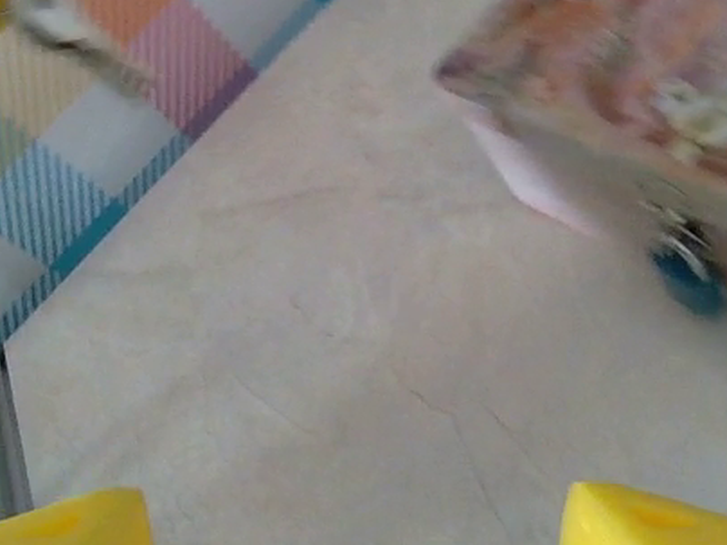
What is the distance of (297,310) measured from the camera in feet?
1.333

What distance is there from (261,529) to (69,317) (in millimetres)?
289

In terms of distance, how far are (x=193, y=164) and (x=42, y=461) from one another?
0.248m

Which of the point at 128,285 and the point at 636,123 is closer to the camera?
the point at 636,123

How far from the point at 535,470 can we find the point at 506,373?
0.046 meters

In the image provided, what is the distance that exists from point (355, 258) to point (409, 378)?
9.1 centimetres

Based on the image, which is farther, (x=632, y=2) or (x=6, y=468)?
(x=6, y=468)

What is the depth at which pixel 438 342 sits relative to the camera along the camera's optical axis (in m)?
0.339

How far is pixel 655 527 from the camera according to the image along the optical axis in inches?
2.97

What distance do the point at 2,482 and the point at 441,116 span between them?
38.5cm

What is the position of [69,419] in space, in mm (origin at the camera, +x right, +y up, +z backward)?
(-199, -99, -472)

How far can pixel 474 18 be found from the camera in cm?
46.2

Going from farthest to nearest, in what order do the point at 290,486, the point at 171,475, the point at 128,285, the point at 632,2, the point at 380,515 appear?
the point at 128,285 → the point at 171,475 → the point at 290,486 → the point at 380,515 → the point at 632,2

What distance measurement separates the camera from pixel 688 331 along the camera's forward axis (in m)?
0.277

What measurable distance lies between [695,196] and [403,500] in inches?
6.80

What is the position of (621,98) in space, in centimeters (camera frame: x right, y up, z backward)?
(8.9, 6.0, -24.3)

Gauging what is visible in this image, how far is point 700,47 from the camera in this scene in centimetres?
23.7

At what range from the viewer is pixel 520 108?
0.873 ft

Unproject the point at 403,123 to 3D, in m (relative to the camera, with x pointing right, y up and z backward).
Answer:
(0.025, 0.094, -0.444)

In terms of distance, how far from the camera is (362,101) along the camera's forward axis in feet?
1.581

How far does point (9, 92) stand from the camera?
0.555 m

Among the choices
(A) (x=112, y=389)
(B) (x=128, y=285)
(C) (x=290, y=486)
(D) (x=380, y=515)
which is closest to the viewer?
(D) (x=380, y=515)

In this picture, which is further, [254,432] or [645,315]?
[254,432]
